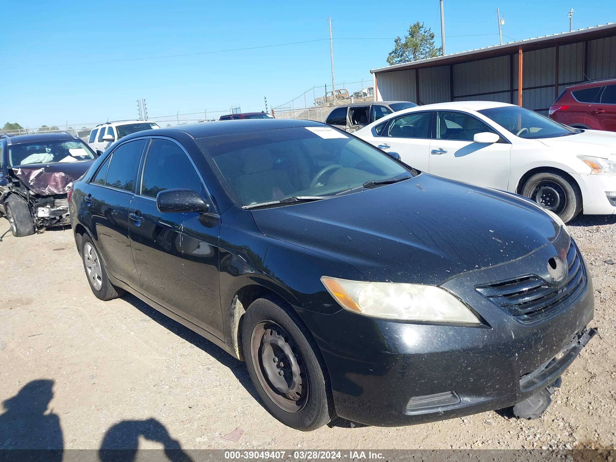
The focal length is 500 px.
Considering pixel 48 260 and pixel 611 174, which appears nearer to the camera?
pixel 611 174

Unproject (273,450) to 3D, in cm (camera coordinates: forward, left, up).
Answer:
(269, 18, -118)

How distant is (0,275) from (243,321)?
203 inches

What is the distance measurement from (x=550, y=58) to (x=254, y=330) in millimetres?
24498

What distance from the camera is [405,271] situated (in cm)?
230

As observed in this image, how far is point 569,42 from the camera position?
18484 millimetres

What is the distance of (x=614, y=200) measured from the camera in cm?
572

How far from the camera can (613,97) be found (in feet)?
35.1

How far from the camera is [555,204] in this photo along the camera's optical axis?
6121mm

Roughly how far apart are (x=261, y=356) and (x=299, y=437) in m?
0.49

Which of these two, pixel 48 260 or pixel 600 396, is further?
pixel 48 260

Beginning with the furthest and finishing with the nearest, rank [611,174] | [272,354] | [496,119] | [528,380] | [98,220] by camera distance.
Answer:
[496,119] > [611,174] > [98,220] > [272,354] > [528,380]

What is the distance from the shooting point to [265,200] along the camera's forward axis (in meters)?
3.17

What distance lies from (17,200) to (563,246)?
8.91 meters

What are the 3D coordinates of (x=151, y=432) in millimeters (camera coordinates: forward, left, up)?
(2953, 923, -1189)

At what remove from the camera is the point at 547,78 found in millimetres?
23250

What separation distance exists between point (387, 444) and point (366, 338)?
31.4 inches

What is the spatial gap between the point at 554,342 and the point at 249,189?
76.2 inches

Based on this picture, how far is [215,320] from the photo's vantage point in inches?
126

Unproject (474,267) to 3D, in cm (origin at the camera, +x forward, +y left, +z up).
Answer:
(233, -77, -17)

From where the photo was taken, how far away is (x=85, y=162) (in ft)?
31.2

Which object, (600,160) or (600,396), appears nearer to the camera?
(600,396)

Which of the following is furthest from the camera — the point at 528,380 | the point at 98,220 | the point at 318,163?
the point at 98,220
